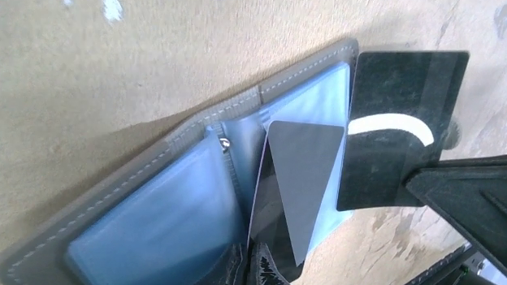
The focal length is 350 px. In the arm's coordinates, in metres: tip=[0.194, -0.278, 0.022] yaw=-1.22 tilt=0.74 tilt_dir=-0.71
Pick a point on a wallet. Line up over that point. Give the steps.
Wallet: pixel (137, 238)
Where the gripper would land: (226, 232)
Error right in the image ≈ -0.043 m
Error up in the image ≈ 0.024 m
Image right, in the arm's axes = (cos(yaw), sin(yaw)) = (cos(-1.22), sin(-1.22)) = (0.344, -0.939)
Image up, in the arm's axes = (-sin(yaw), cos(yaw)) = (0.939, 0.344)
Move = error right · image right + error up · image up = -0.043 · (0.344, -0.939) + 0.024 · (0.939, 0.344) = (0.008, 0.049) m
Target = tip + move = (0.194, -0.278) + (0.008, 0.049) = (0.202, -0.229) m
Length of the move = √(0.008² + 0.049²) = 0.050 m
Lined up before the move (within 0.02 m)? 0.050 ≥ 0.02, so no
